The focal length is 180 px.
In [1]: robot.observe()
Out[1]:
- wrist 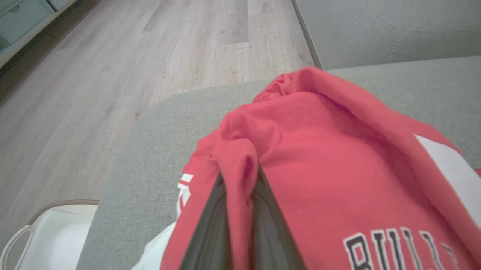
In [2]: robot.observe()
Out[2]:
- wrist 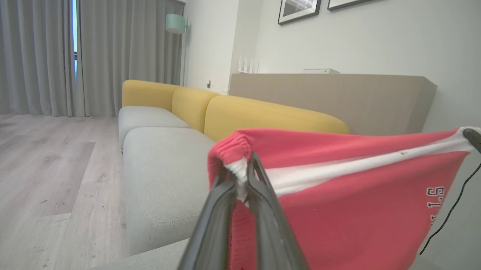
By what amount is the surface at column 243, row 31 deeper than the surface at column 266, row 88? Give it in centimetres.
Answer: The gap is 37.2 centimetres.
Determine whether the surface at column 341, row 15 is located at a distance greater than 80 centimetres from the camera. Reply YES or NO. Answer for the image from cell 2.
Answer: YES
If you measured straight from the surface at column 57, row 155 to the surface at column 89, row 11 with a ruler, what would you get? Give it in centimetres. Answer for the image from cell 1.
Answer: Somewhere around 149.8 centimetres.
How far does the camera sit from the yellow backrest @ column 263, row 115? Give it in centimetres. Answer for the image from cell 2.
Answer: Approximately 99.6 centimetres.
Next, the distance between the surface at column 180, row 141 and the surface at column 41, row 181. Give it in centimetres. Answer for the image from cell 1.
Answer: Somewhere around 82.4 centimetres.
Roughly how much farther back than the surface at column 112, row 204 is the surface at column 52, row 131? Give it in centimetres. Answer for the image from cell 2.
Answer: The surface at column 52, row 131 is 91.5 centimetres farther back.
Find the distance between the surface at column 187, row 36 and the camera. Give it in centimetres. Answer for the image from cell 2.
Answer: 292.3 centimetres or so.
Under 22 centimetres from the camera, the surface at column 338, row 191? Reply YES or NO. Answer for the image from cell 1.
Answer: YES
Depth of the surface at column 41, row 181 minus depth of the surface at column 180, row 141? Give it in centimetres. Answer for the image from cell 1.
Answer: Estimated 44.1 centimetres.
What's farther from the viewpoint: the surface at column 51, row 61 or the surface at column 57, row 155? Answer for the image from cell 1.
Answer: Farther: the surface at column 51, row 61
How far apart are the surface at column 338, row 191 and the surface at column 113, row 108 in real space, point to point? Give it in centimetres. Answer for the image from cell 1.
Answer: Just about 94.9 centimetres.
